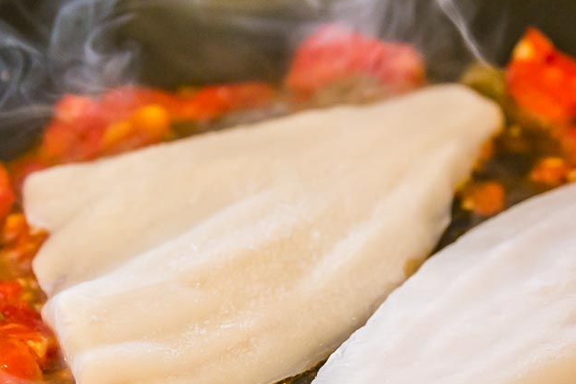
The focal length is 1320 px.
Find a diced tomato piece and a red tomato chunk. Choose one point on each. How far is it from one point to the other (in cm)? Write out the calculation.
Diced tomato piece: pixel (352, 61), depth ~ 43.1 cm
Red tomato chunk: pixel (552, 82), depth ~ 41.8 cm
Difference in the image plane ~ 6.2 cm
Depth difference = 43.1 - 41.8 = 1.3 cm
Total distance = sqrt(difference in the image plane**2 + depth difference**2) = sqrt(6.2**2 + 1.3**2) = 6.3 cm
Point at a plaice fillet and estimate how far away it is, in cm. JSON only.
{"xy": [242, 246], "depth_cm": 35.3}
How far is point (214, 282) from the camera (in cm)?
34.6
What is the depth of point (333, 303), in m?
0.351
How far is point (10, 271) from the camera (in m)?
0.367
